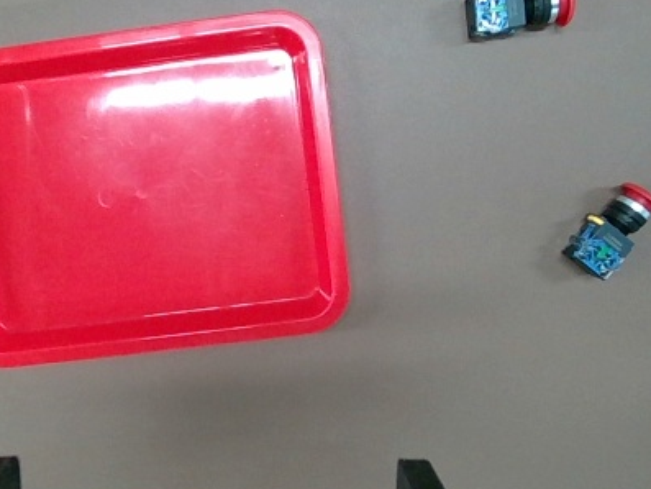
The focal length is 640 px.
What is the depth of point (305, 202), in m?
0.55
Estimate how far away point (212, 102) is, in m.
0.54
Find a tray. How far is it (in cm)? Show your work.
Location: (138, 199)
Edges: (115, 34), (154, 348)
Size in the image = sqrt((154 - 115)**2 + (348 - 34)**2) = 316 px
Real size ~ 26.3 cm
Distance from the camera = focal length * real size / size in the image = 640 * 26.3 / 316 = 53.3 cm
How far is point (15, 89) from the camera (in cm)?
54.4
